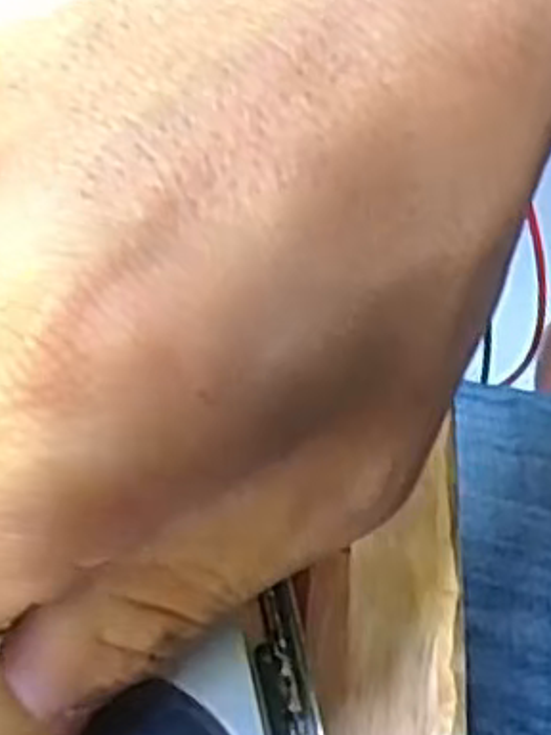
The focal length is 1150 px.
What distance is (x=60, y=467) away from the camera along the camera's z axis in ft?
0.363

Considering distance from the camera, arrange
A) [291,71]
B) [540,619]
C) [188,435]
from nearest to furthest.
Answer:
1. [188,435]
2. [291,71]
3. [540,619]

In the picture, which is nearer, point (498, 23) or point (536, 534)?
point (498, 23)

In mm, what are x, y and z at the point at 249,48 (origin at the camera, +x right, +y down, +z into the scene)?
(-3, -36, 136)

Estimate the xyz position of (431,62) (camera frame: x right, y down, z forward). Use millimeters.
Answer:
(18, -36, 141)

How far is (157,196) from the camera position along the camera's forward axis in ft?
0.396

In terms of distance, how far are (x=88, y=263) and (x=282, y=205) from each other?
22 mm

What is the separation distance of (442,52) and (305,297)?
0.131 ft

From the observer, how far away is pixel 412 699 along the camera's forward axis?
0.178 metres

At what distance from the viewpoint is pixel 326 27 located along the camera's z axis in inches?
5.48

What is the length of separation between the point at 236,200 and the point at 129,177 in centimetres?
1.1

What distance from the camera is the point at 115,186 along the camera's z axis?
121 mm

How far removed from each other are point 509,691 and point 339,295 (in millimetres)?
277

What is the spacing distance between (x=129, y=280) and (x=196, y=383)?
12 millimetres

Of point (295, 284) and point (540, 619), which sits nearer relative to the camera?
point (295, 284)

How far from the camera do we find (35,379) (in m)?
0.110

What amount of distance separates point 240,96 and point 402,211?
0.023 meters

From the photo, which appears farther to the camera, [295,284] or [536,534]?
[536,534]

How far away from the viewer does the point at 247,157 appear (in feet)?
0.414

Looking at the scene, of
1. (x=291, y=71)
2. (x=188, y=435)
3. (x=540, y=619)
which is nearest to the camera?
(x=188, y=435)

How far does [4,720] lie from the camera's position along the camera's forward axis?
0.233ft

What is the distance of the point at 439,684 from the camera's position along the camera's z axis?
0.180 m

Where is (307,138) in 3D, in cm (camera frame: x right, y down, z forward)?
(0.3, -2.5, 12.9)
